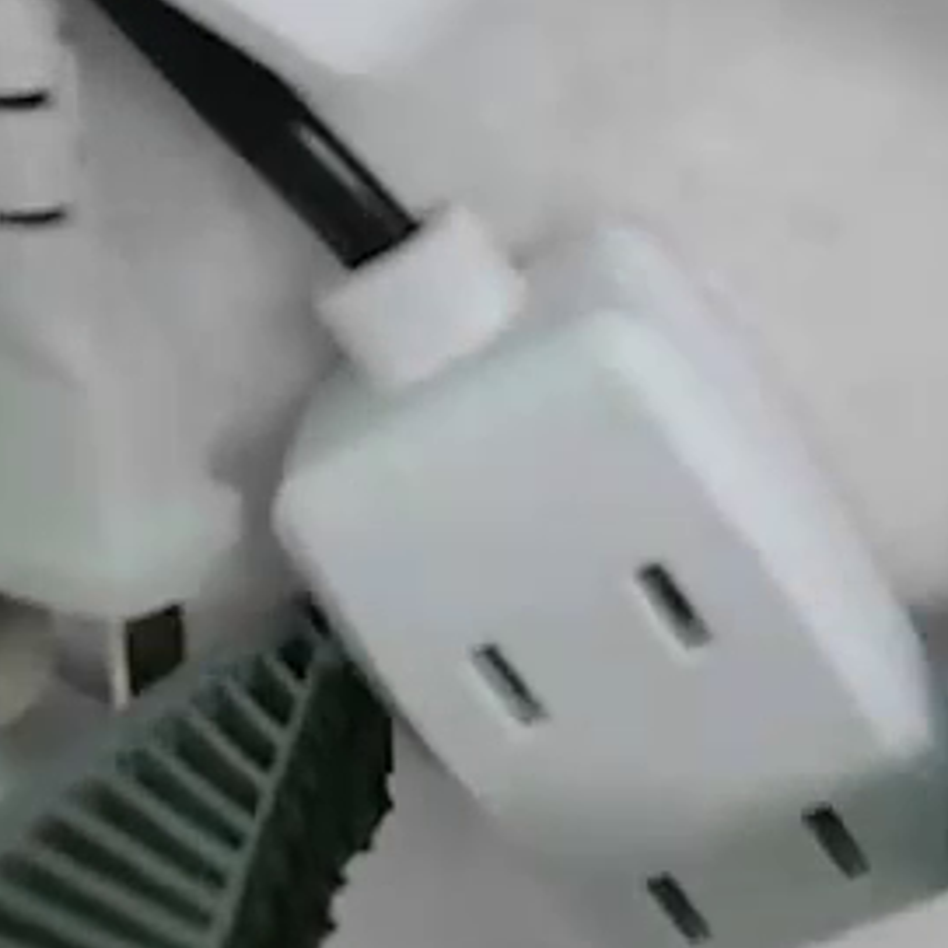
> The white two-slot outlet socket — depth?
Around 109 mm
> What would you say the width of the white two-slot outlet socket is?
Around 34 mm
